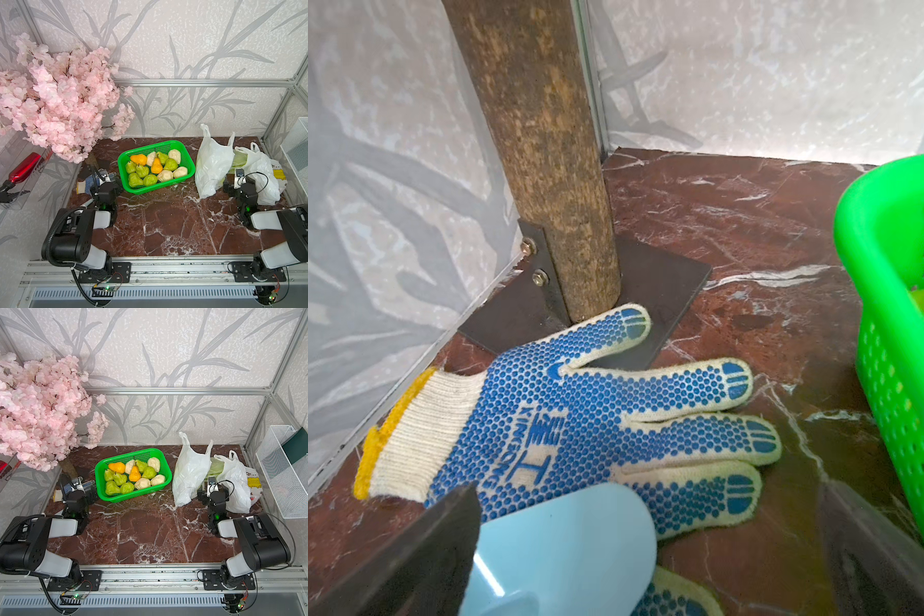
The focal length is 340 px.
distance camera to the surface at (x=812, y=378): 19.8 centimetres.
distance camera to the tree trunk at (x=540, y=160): 17.1 centimetres.
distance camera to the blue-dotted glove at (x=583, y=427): 19.7 centimetres.
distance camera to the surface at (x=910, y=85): 30.9 centimetres.
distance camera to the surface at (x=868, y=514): 7.4 centimetres.
